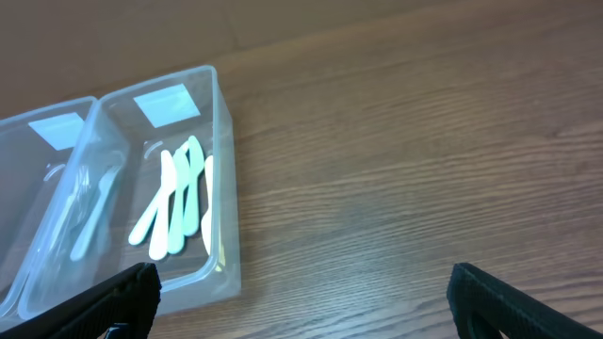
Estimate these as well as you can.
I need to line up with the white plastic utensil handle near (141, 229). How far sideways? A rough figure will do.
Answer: left by 21 cm
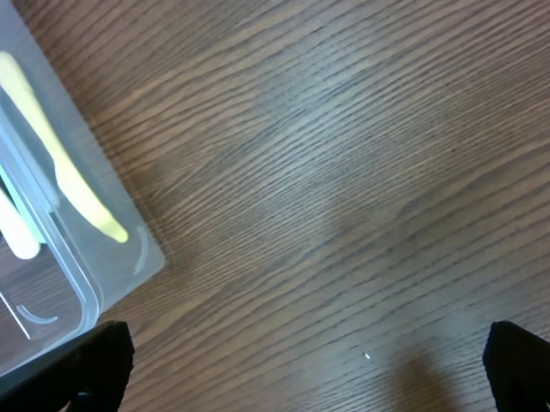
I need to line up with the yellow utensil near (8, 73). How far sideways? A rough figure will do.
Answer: left by 23 cm
